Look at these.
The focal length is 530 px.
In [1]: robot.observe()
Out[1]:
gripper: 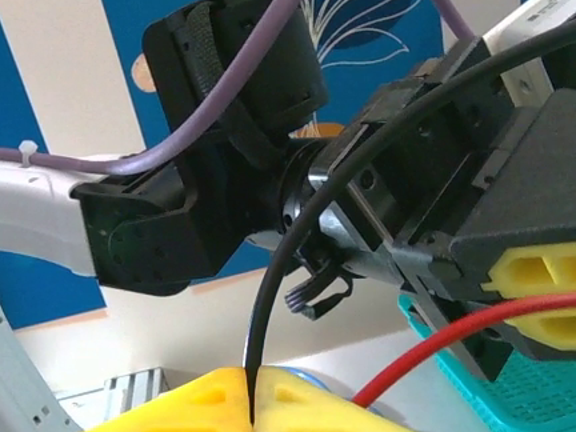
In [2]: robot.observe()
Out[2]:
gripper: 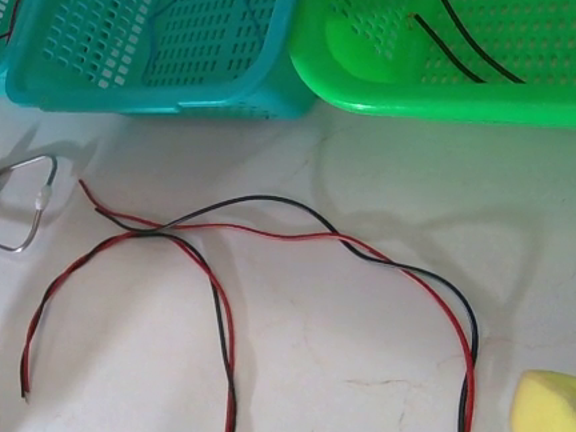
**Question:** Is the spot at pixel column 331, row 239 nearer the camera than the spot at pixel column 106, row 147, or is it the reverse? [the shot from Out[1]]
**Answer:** The spot at pixel column 331, row 239.

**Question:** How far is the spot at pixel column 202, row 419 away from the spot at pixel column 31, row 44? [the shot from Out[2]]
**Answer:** 0.320 meters.

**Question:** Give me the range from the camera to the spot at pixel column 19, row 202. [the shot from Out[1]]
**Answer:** 0.280 meters.

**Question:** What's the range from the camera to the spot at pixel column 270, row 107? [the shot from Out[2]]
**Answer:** 0.343 meters.

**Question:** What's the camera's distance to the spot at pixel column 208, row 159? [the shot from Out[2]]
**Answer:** 0.416 meters.

